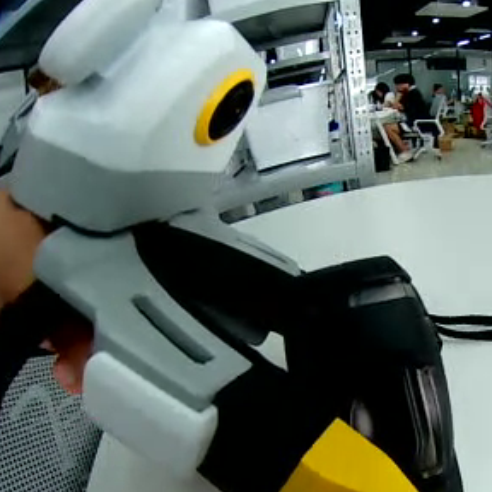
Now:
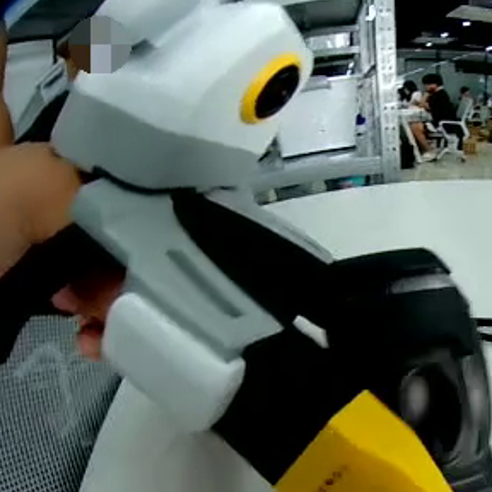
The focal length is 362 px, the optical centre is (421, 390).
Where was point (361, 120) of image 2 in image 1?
[334, 126]
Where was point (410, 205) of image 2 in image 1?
[387, 209]
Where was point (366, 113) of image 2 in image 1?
[339, 119]
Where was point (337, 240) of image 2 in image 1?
[315, 249]
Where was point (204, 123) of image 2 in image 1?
[163, 154]
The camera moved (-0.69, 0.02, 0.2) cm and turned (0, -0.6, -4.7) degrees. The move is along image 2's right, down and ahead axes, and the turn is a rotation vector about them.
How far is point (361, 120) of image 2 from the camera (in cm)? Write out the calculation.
In image 1: (334, 126)
Lens distortion: too large to triangulate
Depth by eye ~ 84.4 cm
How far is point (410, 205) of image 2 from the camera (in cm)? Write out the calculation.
In image 1: (387, 209)
Lens distortion: too large to triangulate
Depth by eye ~ 38.3 cm
